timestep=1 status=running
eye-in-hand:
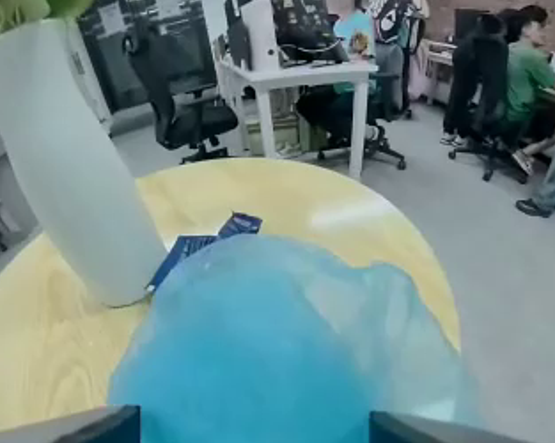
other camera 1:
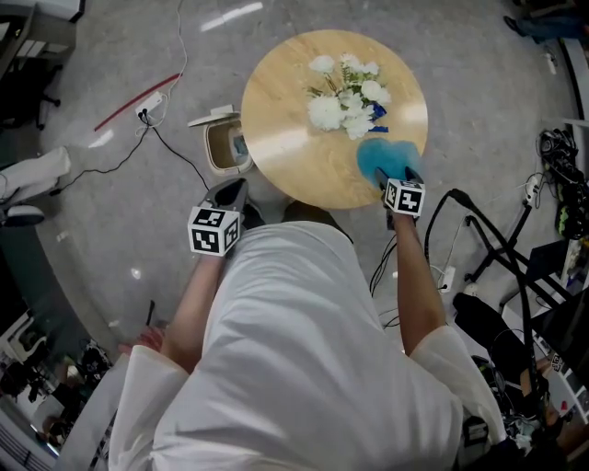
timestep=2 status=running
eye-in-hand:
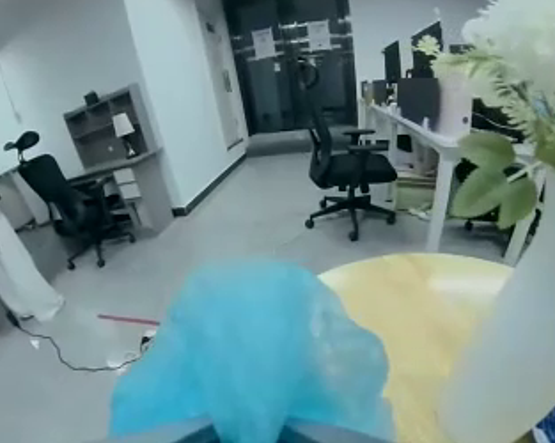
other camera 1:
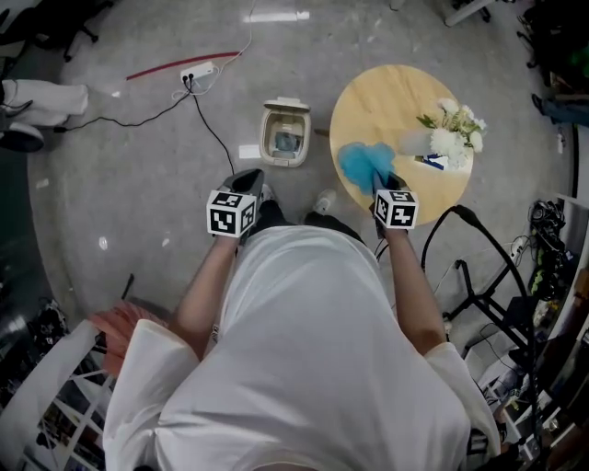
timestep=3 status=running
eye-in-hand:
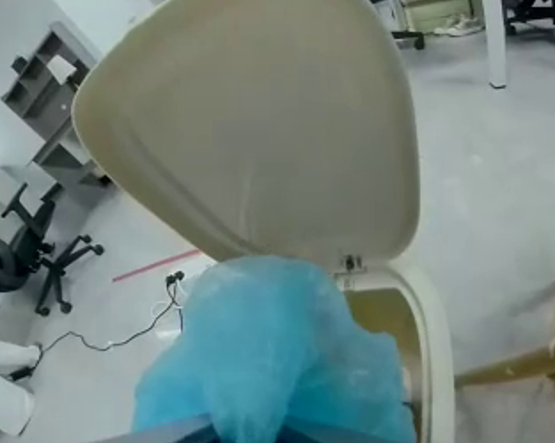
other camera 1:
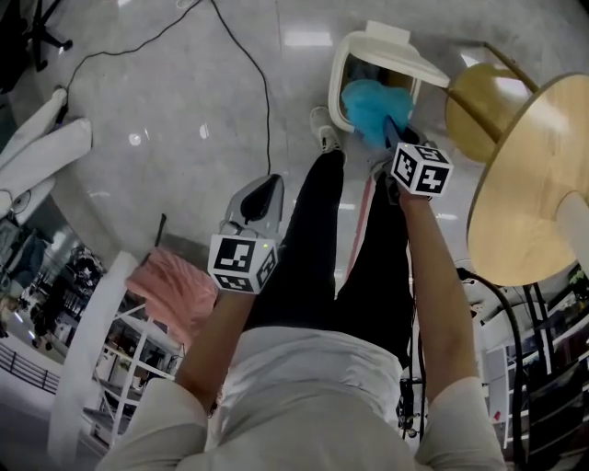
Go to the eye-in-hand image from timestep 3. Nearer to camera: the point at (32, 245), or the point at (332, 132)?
the point at (332, 132)
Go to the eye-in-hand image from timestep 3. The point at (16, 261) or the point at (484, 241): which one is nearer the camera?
Pretty sure it's the point at (484, 241).
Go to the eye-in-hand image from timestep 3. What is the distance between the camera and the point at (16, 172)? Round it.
Maybe 2.2 m.
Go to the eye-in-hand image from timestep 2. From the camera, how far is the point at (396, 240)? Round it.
Depth: 1.8 m.
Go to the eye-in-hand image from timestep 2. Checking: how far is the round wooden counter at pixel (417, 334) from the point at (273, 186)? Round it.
Estimated: 2.8 m.
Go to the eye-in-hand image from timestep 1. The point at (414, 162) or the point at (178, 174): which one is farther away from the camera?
The farther one is the point at (414, 162).
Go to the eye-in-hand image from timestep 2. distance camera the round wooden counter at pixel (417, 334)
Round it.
The round wooden counter at pixel (417, 334) sits about 0.3 m away.
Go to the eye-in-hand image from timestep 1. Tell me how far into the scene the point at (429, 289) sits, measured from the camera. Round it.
Looks like 0.2 m.
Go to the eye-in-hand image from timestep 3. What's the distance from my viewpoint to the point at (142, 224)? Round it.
Roughly 1.4 m from the viewpoint.
